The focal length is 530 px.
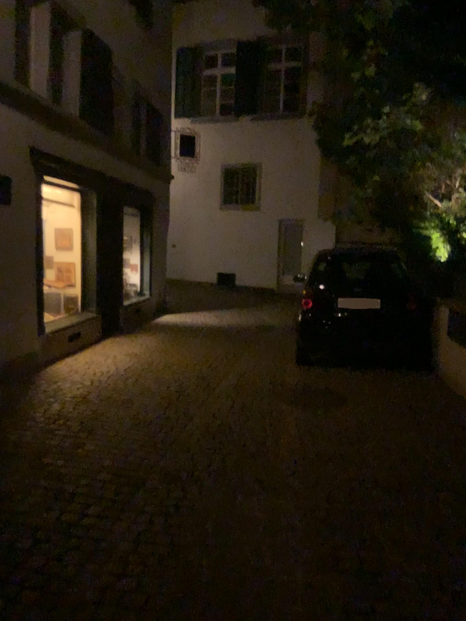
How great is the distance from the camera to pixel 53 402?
472 centimetres

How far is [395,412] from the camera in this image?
470 cm

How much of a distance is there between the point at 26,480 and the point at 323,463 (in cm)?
197

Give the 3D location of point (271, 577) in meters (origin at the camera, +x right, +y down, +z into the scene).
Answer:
(0.18, 1.25, 2.41)

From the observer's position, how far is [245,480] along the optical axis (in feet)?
11.2

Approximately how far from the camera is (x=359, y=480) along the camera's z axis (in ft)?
11.3

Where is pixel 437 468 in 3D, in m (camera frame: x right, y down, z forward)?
(1.42, 1.14, 3.64)

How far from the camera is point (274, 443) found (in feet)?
13.4

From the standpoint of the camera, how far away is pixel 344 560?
2.54 meters

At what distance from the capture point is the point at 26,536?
2686mm

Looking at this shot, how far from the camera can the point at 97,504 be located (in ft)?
10.0

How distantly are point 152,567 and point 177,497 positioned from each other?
28.2 inches

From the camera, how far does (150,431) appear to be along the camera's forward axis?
4.27 metres

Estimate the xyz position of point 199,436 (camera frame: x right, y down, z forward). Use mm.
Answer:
(-265, 1067, 4211)
